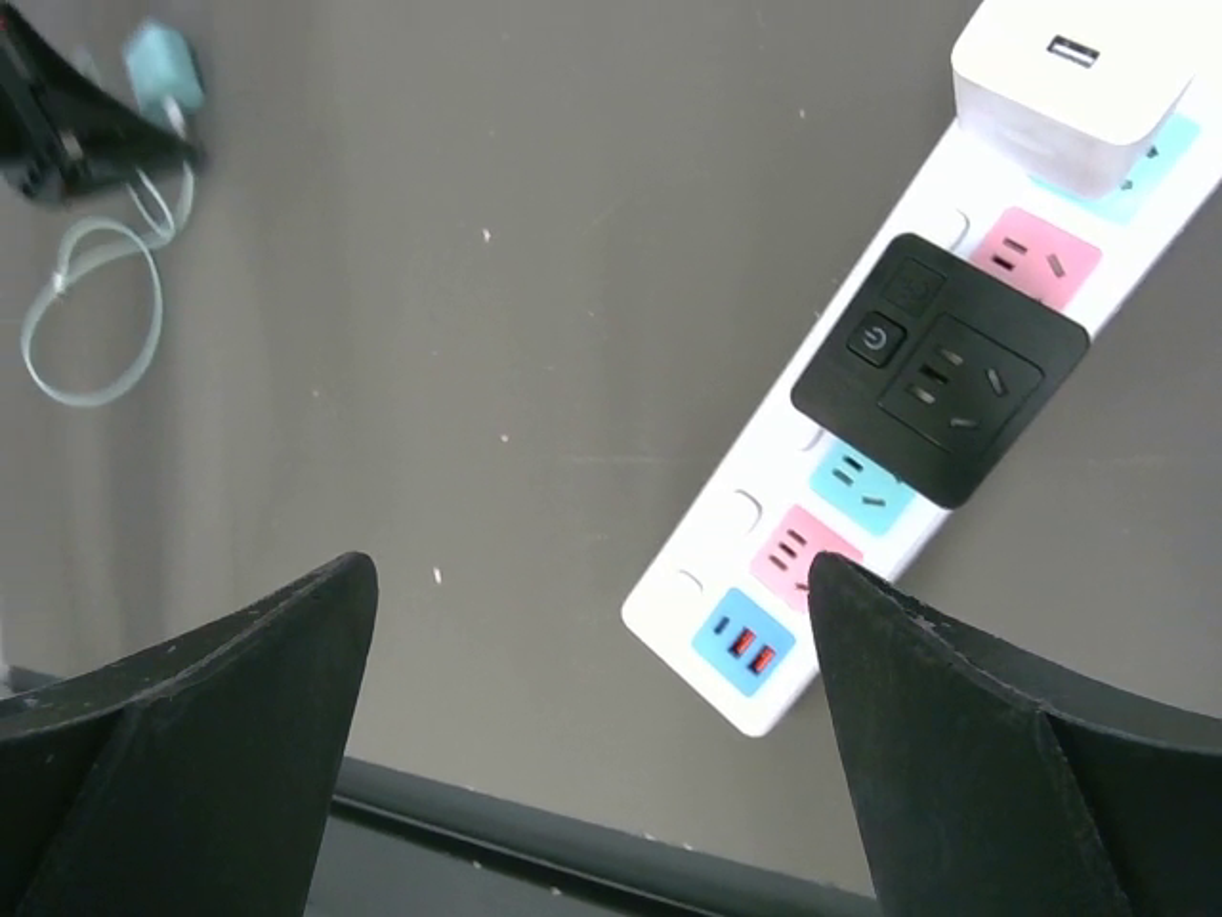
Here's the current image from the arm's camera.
> how wide would u say the black cube adapter at (940, 362) is
Report lengths in inches. No need to be exact.
2 in
> I'm trying to tell which is farther from the camera, the teal plug at (159, 58) or the black cube adapter at (940, 362).
the teal plug
